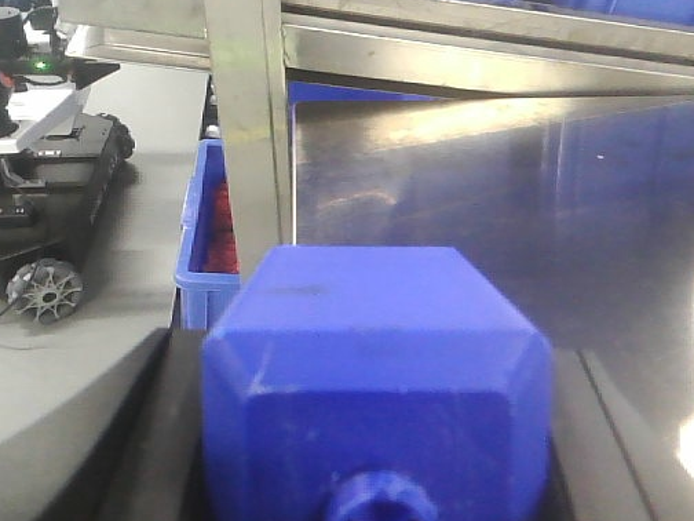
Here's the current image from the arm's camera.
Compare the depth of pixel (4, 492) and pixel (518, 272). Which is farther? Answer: Pixel (518, 272).
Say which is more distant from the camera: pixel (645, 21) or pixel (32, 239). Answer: Pixel (32, 239).
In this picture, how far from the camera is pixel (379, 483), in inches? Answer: 2.9 in.
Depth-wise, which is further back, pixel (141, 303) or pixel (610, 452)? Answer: Pixel (141, 303).
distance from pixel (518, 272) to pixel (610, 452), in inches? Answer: 14.9 in.
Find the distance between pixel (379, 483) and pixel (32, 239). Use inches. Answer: 58.3 in.
